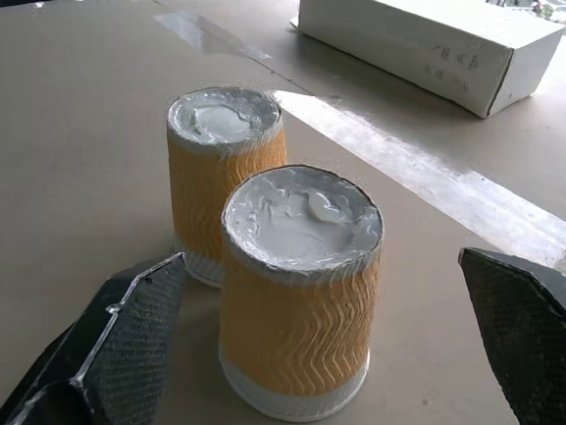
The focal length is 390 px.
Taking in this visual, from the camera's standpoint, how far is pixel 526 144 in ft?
0.998

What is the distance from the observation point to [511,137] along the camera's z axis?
31.1cm

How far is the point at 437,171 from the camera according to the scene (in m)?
0.279

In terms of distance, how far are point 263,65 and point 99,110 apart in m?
0.170

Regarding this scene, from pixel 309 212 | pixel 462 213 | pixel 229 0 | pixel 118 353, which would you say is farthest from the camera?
pixel 229 0

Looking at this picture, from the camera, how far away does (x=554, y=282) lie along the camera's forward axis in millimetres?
70

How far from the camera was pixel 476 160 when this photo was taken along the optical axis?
289 millimetres

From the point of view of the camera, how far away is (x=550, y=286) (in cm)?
6.9

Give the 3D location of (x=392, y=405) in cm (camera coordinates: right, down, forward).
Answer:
(4.6, 8.2, 15.9)

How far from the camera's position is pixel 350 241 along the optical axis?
0.118m

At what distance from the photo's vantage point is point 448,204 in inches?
9.93

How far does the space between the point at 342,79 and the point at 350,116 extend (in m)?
0.071

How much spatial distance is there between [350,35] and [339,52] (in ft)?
0.076

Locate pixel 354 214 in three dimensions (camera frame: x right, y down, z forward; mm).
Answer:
(23, 1, 126)

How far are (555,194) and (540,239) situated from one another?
1.99 inches

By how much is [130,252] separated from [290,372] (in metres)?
0.131

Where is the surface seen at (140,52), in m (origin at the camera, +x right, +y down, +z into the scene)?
(-0.158, -0.177, 0.432)

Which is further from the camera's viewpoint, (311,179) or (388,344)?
(388,344)

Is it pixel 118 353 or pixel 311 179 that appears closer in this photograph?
pixel 118 353

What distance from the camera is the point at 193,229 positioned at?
18.7 cm

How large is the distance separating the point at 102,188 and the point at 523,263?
0.836ft

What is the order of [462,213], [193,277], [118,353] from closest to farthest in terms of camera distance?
[118,353] → [193,277] → [462,213]

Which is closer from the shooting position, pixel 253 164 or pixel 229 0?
pixel 253 164
